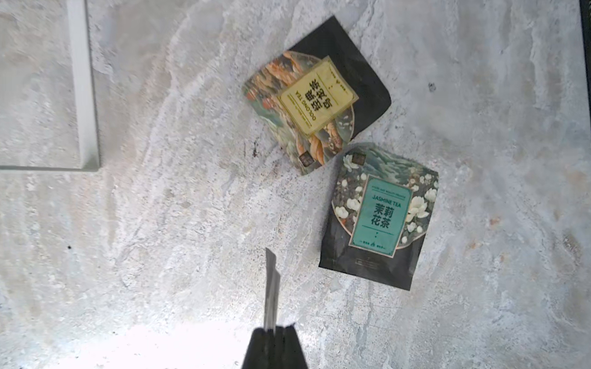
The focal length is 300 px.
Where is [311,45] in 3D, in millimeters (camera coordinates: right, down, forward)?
(11, -97, 223)

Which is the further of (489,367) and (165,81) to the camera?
(489,367)

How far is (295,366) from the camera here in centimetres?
7.8

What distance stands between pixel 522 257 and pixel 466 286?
0.186ft

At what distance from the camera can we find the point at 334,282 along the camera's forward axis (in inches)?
9.43

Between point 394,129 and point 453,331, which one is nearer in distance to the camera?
point 394,129

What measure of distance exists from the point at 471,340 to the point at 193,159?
0.262m

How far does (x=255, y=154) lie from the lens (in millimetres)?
221

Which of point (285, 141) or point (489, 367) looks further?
point (489, 367)

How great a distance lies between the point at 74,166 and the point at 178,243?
86mm

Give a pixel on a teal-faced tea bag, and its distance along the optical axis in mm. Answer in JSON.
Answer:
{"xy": [381, 217], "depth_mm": 234}

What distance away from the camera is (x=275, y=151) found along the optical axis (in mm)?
224

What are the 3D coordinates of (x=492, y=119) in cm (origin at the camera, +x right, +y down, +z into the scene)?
(15.9, -5.1, 26.2)

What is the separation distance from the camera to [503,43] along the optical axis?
0.261 metres

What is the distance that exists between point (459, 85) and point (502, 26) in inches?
2.40

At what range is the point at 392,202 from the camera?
0.774ft

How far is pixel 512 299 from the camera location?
0.907 feet

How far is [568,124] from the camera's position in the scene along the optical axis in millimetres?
279
